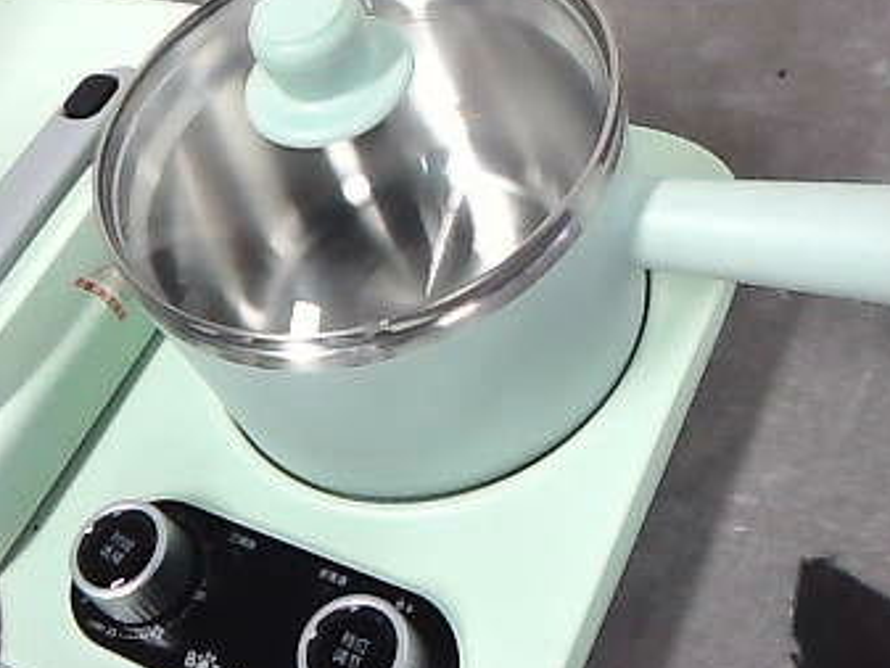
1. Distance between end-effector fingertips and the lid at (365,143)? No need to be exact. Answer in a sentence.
The lid at (365,143) is located 0.22 m from the end effector's fingertips.
